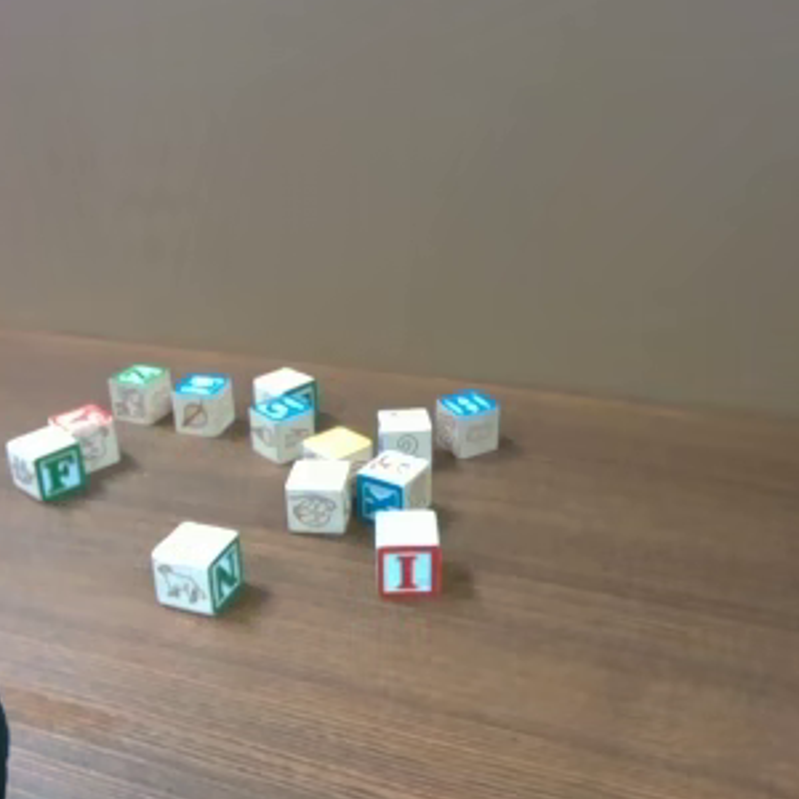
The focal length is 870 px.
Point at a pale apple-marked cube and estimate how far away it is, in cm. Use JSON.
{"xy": [320, 478], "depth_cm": 46.1}
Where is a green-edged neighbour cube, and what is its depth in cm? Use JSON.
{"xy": [43, 454], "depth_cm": 48.8}
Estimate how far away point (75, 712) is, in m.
0.345
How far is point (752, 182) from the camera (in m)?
0.540
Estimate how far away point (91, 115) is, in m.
0.653
